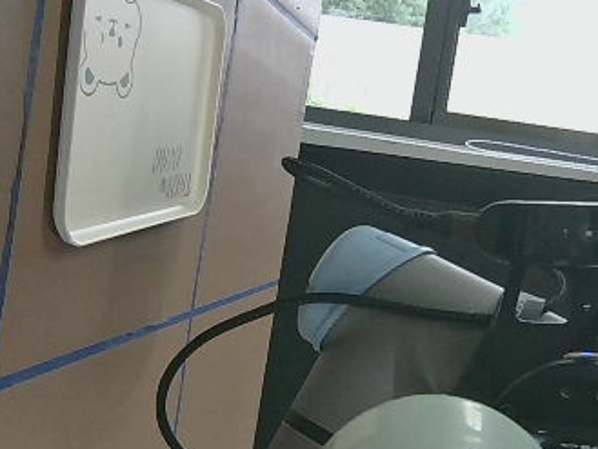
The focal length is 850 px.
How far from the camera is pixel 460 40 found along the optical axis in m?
2.747

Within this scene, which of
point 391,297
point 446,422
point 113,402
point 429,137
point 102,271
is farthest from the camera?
point 429,137

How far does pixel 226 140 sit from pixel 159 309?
9.26 inches

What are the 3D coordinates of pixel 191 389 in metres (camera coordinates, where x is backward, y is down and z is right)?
(-1.042, 0.202, -0.130)

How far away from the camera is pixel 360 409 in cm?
39.9

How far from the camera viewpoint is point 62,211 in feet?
2.152

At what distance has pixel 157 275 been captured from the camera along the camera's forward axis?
875 millimetres

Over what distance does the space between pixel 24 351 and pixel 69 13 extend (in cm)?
25.2

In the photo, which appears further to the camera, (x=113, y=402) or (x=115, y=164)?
(x=113, y=402)

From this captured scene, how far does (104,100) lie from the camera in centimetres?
70.2

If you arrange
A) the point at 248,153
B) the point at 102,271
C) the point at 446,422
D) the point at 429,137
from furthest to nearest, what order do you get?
the point at 429,137 → the point at 248,153 → the point at 102,271 → the point at 446,422

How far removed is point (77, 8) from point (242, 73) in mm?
413

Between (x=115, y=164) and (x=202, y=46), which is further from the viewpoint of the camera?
(x=202, y=46)

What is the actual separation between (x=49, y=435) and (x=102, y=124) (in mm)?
258

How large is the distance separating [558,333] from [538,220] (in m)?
0.050

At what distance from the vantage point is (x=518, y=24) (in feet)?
8.846

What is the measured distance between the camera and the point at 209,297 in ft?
3.470

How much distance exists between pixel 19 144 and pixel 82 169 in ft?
0.305

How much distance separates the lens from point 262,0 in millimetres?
1067

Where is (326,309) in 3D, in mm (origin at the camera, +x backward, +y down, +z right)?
(-433, 44, 14)

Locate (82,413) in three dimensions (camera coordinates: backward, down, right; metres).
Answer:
(-0.763, 0.167, -0.190)

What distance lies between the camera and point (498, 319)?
34.1 centimetres

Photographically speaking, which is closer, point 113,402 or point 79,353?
point 79,353
